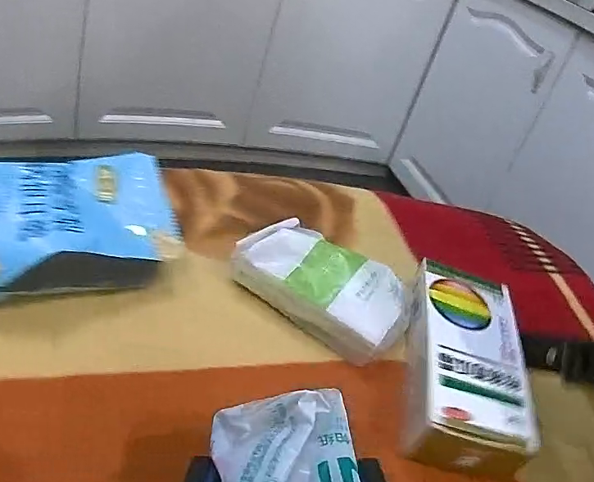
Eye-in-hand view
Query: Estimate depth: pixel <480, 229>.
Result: 36.8 cm
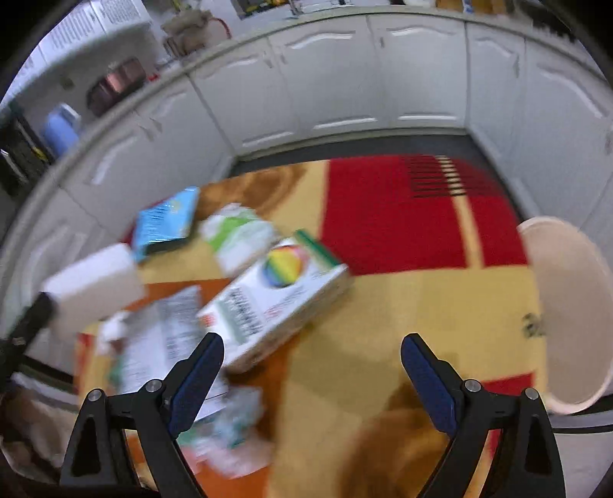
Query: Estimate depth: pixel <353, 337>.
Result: 14.8 cm
